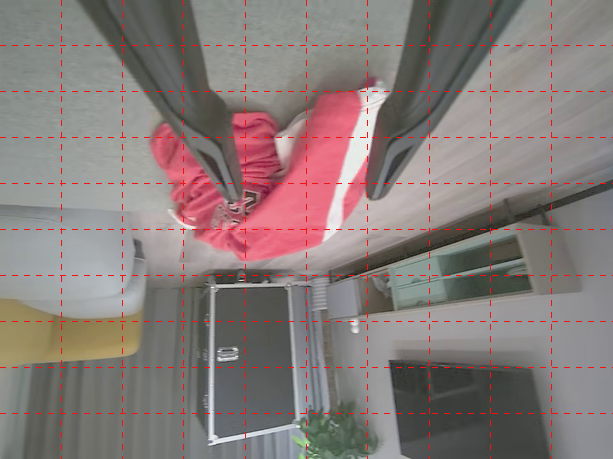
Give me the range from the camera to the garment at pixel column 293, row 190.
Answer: approximately 1.0 feet
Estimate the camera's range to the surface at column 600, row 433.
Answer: approximately 4.8 feet
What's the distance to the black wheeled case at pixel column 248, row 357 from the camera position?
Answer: approximately 8.5 feet
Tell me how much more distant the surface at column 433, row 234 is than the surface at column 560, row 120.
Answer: approximately 4.0 feet
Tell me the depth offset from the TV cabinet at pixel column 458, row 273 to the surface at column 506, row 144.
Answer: approximately -2.5 feet
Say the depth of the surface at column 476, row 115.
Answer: approximately 3.1 feet
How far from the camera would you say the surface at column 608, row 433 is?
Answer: approximately 4.7 feet
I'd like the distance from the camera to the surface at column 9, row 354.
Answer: approximately 5.5 feet
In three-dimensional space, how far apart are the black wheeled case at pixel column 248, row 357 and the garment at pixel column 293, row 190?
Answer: approximately 8.5 feet
